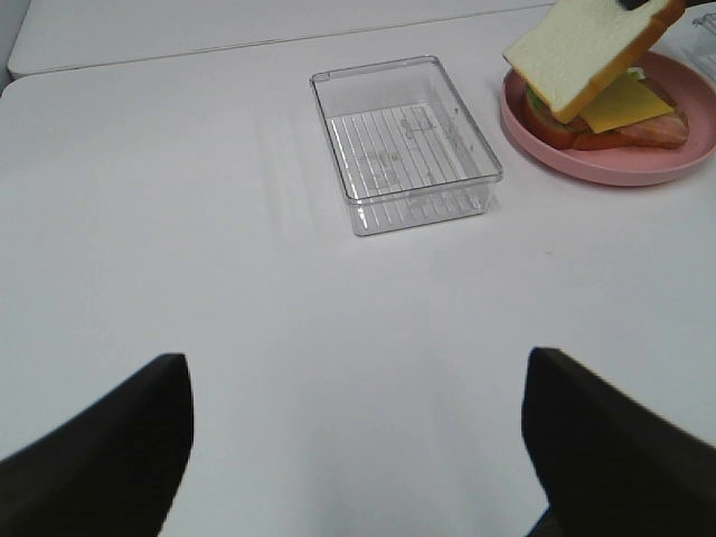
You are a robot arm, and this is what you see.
How far is the sandwich near column 585, row 100 beyond where the jaws currently end, along the gripper axis?
Answer: ~39.4 centimetres.
Tell me which way, left or right, the TCP should go for the sandwich near column 585, row 100.
Answer: Right.
How big a vertical shift, in the gripper's own frame, aims the gripper at the sandwich near column 585, row 100?
Answer: Up 1.8 centimetres.
